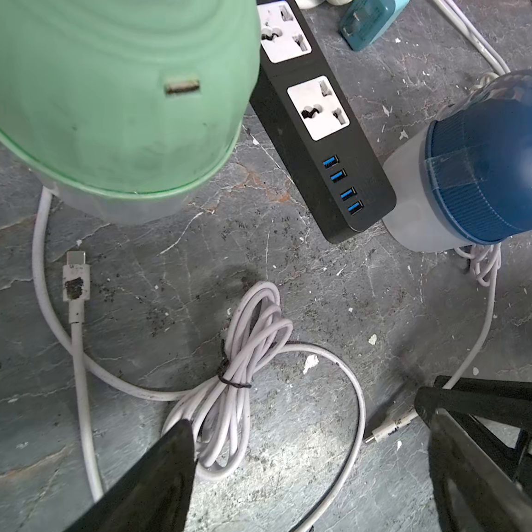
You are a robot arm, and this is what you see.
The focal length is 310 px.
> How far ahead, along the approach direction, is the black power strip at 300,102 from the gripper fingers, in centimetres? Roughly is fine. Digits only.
15
